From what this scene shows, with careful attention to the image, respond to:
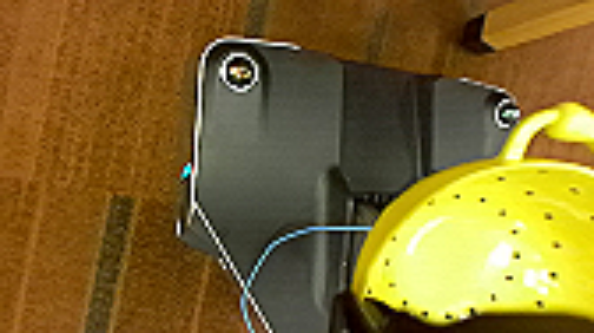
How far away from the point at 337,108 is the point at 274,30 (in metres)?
0.356

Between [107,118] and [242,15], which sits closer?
[107,118]

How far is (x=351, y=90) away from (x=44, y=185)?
2.092 feet

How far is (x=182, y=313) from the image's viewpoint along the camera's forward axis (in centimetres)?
75.4

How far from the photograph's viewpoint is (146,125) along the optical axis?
27.28 inches

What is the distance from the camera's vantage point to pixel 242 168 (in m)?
0.470

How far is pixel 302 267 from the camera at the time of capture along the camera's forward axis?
48.0 cm

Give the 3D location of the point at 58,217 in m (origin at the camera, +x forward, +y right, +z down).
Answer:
(0.659, -0.490, 0.105)

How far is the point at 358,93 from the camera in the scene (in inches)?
23.01

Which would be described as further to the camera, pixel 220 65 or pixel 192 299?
pixel 192 299

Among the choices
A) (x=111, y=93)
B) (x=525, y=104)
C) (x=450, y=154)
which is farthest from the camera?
(x=525, y=104)

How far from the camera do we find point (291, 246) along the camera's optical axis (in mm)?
477

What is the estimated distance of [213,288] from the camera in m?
0.773

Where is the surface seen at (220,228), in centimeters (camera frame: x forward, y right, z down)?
(45.3, -10.7, 8.7)

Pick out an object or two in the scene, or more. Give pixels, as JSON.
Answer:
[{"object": "perforated yellow bowl", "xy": [482, 242]}]

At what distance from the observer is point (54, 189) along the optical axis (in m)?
0.652

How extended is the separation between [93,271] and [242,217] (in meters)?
0.447

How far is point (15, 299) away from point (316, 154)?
682 millimetres
